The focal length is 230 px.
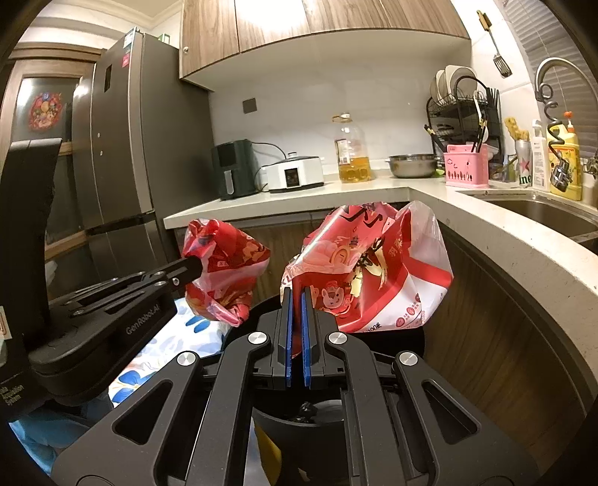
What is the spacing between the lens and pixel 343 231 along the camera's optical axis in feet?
0.459

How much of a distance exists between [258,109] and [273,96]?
0.402ft

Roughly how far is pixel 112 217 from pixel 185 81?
832mm

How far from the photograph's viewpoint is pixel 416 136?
1068 millimetres

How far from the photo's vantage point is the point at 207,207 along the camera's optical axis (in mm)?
947

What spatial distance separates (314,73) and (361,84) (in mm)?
279

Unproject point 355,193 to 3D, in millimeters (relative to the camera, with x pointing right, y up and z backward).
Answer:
(189, 142, -697)

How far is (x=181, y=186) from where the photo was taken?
1.003m

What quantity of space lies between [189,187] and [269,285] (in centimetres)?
65.8

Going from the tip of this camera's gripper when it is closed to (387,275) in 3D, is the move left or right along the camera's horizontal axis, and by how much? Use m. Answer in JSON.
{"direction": "right", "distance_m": 0.057}

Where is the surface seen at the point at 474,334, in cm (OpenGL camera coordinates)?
(32.0, -17.3, -28.7)

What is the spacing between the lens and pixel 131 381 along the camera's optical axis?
0.738 feet

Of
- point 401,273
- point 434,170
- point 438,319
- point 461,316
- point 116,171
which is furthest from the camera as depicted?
point 434,170

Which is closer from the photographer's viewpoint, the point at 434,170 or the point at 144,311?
the point at 144,311

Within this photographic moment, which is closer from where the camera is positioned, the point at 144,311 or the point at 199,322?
the point at 144,311

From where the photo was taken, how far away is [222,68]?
0.905 metres

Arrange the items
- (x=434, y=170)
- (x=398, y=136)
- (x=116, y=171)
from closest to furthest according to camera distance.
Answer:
(x=116, y=171), (x=434, y=170), (x=398, y=136)

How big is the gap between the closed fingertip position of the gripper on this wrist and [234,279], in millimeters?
73

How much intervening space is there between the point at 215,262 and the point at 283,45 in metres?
1.111

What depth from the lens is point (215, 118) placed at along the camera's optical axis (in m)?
1.260

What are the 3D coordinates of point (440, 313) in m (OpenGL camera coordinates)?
(0.367, -0.191, -0.471)

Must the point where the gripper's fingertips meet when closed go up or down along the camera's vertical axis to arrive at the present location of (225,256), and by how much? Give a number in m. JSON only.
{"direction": "up", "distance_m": 0.022}

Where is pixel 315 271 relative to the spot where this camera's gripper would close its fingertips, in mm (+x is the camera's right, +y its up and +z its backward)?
(10, 16, -5)

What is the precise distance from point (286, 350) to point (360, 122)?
129.4 cm

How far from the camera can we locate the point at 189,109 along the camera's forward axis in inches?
40.26

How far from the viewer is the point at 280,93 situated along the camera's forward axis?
1.146 m

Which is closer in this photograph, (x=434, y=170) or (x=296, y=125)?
(x=434, y=170)
